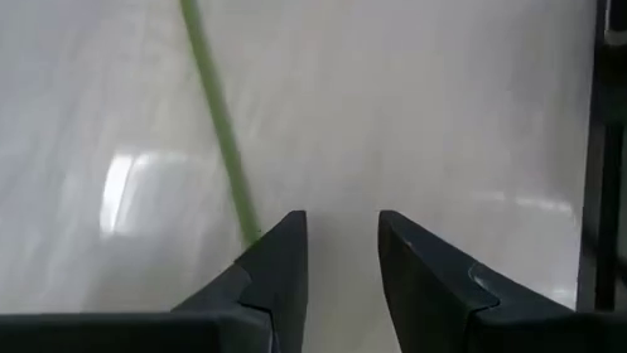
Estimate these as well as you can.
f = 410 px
Q: Give the depth of pixel column 24, row 300 relative to the camera. Answer in a sentence.
A: From where the picture was taken, pixel column 24, row 300 is about 4.6 inches away.
Q: Find the depth of pixel column 461, row 227. Answer in a sentence.
A: From the viewpoint of this photo, pixel column 461, row 227 is 5.4 inches away.
Q: From the camera, how far is the bare green stem at column 207, row 82? Answer in a sentence.
A: Relative to the camera, the bare green stem at column 207, row 82 sits at a depth of 5.0 inches.
Q: depth from camera for pixel column 174, row 150
Answer in a sentence.
A: Relative to the camera, pixel column 174, row 150 sits at a depth of 4.9 inches.
